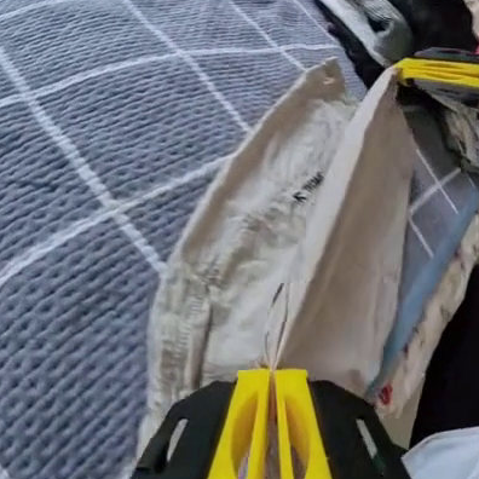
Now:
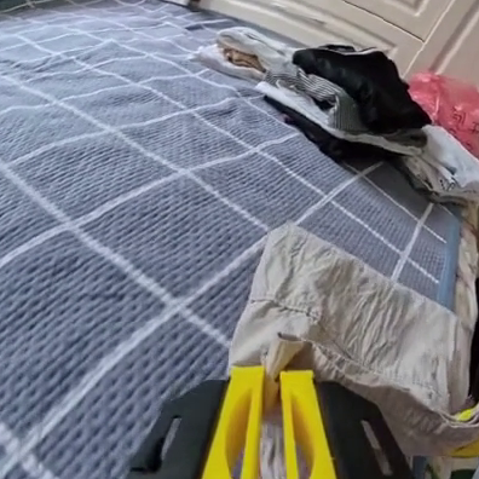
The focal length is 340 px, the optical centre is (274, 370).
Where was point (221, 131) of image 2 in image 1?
[248, 20]
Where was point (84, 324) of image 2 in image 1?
[3, 215]
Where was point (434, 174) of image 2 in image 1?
[473, 141]
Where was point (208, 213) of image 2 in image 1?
[191, 105]
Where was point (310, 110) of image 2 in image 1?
[358, 26]
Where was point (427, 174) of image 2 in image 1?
[465, 137]
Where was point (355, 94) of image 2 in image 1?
[413, 26]
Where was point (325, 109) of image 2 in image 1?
[376, 30]
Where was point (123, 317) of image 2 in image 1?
[48, 213]
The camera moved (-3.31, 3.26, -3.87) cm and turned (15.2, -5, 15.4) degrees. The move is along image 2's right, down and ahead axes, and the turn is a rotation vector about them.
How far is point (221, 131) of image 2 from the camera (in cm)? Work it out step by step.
Same point in image 1: (248, 20)
Lens distortion: too large to triangulate
Depth by eye: about 49.5 cm
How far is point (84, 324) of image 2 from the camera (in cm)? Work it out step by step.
Same point in image 1: (3, 215)
Lens distortion: too large to triangulate
Depth by eye: about 24.6 cm
